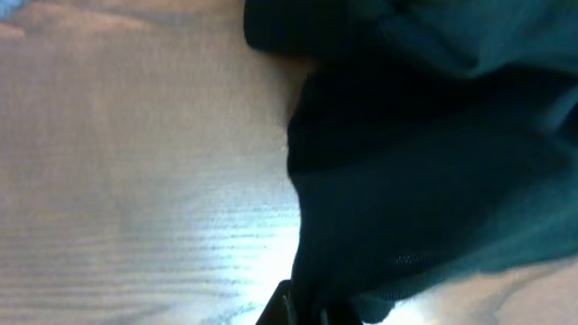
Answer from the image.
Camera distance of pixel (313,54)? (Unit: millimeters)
229 millimeters.
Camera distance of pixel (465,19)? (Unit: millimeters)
211 millimeters.
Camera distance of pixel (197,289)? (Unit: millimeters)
245 millimeters.
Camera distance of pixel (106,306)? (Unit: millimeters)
246 millimeters.
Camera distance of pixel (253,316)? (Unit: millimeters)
248 millimeters.
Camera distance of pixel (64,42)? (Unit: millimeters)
227 millimeters.
